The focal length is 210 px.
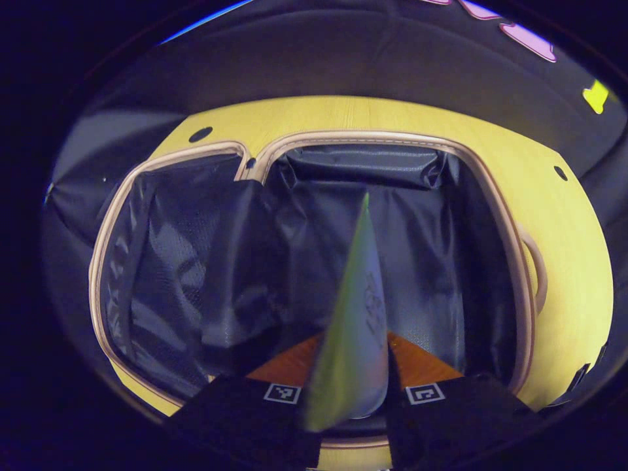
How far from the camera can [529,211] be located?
20.3cm

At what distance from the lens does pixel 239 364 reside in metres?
0.111

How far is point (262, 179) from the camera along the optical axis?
18.3 cm

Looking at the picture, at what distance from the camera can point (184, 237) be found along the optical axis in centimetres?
18.1

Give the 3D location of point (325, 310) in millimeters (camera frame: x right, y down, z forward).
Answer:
(8, 78, 182)

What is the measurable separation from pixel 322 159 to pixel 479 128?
388 millimetres

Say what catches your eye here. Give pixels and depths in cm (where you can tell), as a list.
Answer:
- green skin care tube [356, 314]
- pink suitcase [524, 288]: 9.3 cm

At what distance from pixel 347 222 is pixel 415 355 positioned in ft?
0.522

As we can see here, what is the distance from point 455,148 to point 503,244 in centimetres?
13.1

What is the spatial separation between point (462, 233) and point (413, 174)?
0.306 ft

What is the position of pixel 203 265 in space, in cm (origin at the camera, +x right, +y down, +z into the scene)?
(-9.9, 2.9, 16.5)

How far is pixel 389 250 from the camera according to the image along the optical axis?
19.8cm

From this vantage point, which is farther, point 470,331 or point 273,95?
point 273,95

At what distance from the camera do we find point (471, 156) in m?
0.163

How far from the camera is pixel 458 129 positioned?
0.287 metres

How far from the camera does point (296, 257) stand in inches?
8.21

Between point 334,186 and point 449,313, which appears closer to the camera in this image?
point 449,313

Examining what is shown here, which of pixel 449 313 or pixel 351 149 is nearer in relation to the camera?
pixel 449 313
